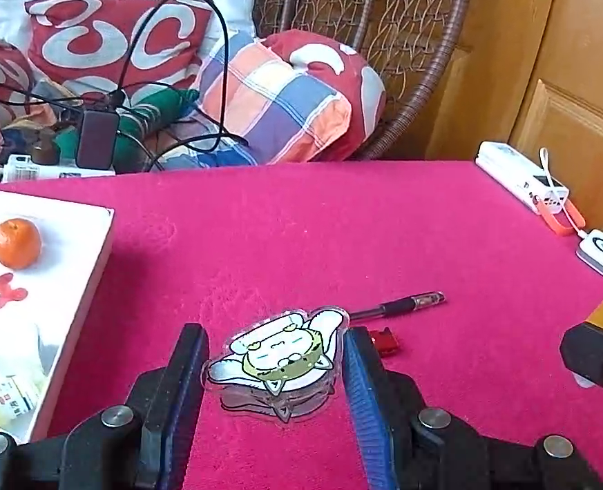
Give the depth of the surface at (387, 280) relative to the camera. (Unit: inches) 14.0 inches or so.
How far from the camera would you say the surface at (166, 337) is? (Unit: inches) It's about 10.3 inches away.
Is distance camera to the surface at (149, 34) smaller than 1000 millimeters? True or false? true
